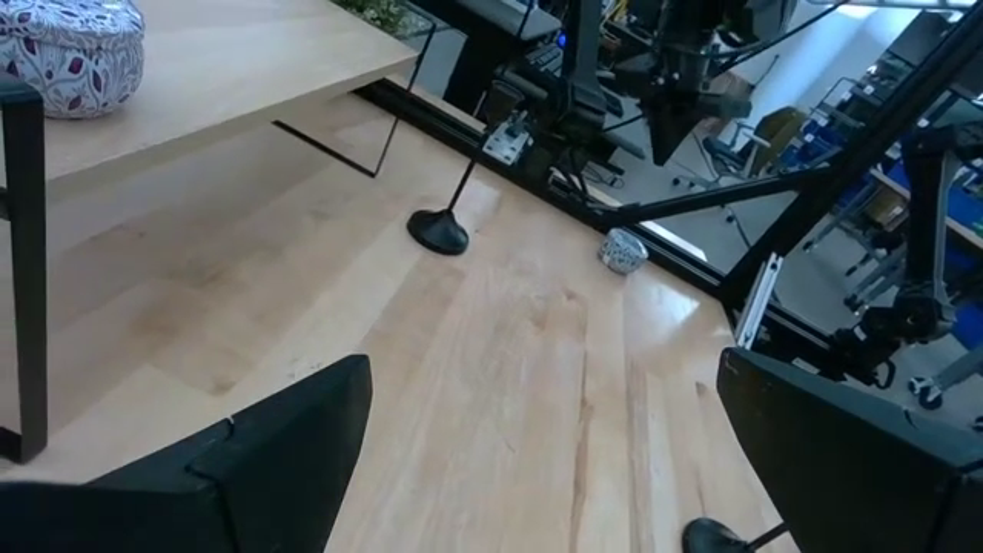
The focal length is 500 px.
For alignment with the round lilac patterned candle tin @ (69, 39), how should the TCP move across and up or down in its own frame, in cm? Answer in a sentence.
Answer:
You'd move 15cm to the left and 8cm up.
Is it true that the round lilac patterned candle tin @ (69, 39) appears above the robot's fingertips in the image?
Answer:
Yes.
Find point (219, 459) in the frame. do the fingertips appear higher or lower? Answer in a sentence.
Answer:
In the frame, the fingertips appear higher than point (219, 459).
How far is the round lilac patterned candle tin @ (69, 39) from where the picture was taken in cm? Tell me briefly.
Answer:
About 16cm.
